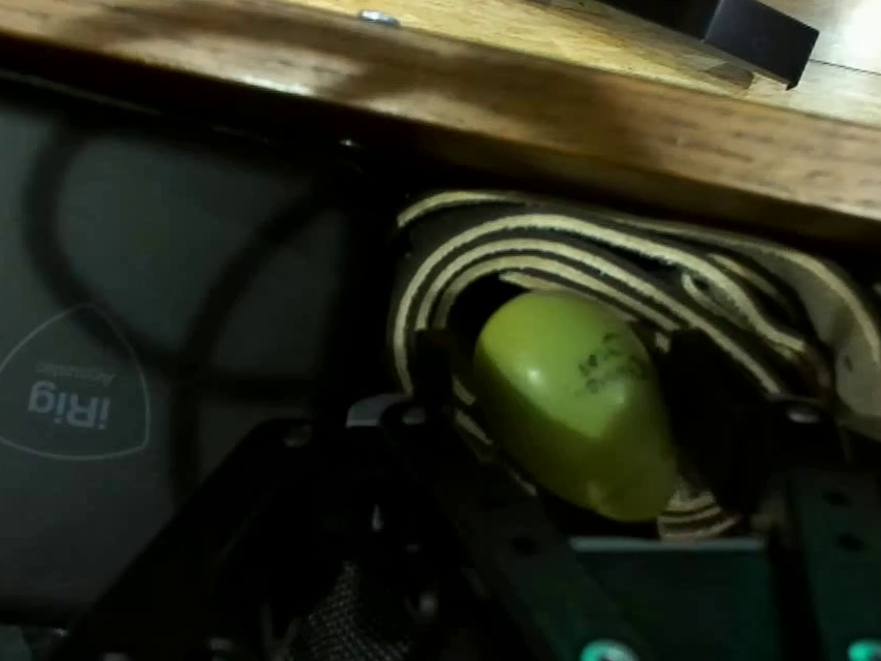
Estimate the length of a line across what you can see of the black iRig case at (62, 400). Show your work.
Physical size ≈ 11.0 cm
Edge pixels: (17, 621), (124, 106)
Size in pixels = √((124 − 17)² + (621 − 106)²) = 526 px
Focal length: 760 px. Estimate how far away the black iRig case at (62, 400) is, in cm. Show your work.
Depth = focal length × physical size / size in pixels = 760 × 11.0 / 526 = 15.9 cm
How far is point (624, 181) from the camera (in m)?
0.143
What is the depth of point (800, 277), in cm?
18.0
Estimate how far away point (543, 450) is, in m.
0.155
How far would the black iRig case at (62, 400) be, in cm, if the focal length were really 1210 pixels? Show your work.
Depth = focal length × physical size / size in pixels = 1210 × 11.0 / 526 = 25.3 cm
